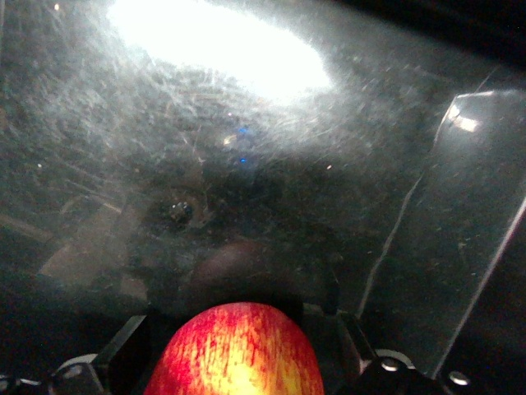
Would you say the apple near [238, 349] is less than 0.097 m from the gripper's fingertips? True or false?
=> true
